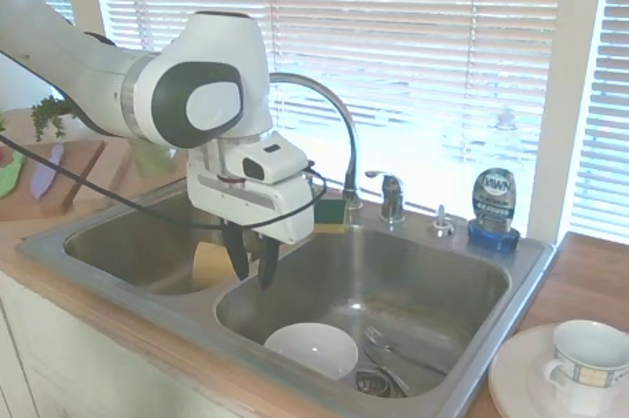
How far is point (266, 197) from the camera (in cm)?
63.6
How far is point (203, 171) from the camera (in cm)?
69.8
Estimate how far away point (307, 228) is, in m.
0.641
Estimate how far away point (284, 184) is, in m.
0.615
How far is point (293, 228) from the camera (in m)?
0.623
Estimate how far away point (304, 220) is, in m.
0.634
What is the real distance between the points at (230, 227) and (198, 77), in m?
0.247
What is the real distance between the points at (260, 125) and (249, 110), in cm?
2.4
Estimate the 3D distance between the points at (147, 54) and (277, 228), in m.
0.235
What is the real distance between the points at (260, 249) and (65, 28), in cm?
32.5
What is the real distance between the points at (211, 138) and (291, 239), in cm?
15.4
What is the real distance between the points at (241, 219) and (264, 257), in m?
0.057
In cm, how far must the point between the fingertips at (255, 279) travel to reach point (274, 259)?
6.1
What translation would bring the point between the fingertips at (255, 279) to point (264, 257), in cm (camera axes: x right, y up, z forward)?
2.0, 3.4, -5.4
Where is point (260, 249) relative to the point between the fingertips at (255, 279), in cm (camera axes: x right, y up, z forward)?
1.5, 4.5, -5.5
